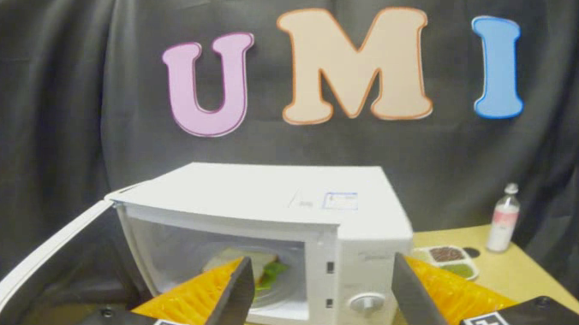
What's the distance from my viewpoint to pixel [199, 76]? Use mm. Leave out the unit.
701
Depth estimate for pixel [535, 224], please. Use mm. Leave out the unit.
629
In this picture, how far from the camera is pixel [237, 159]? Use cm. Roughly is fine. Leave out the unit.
75
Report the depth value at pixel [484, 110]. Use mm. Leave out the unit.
580
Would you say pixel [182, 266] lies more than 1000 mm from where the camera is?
no
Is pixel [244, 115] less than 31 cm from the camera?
no
